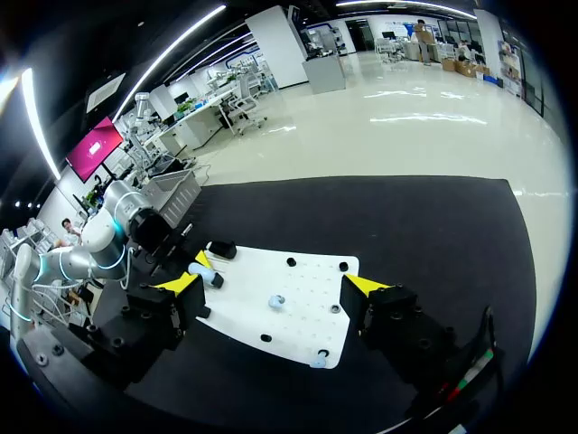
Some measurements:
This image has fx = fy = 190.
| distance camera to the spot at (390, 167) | 1.32 metres |
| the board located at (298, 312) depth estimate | 0.23 metres |
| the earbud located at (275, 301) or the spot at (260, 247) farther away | the spot at (260, 247) |
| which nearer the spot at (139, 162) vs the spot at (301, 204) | the spot at (301, 204) |
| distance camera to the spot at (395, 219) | 0.27 metres |
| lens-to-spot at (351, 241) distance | 0.28 metres |
